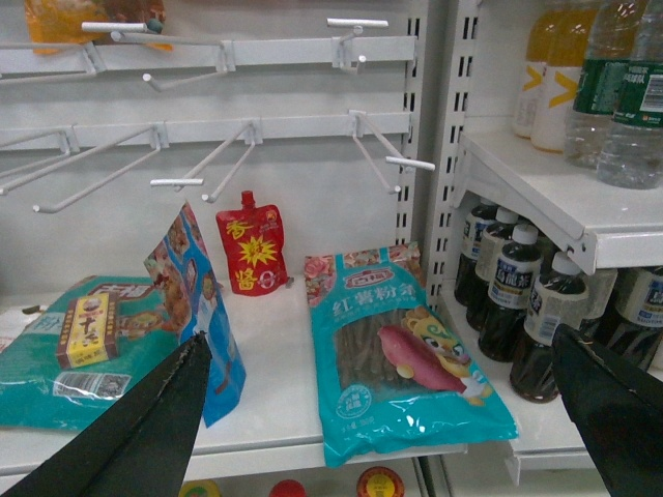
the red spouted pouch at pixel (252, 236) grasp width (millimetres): 94
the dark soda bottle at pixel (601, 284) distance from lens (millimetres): 523
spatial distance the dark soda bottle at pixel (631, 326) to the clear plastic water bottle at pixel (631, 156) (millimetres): 254
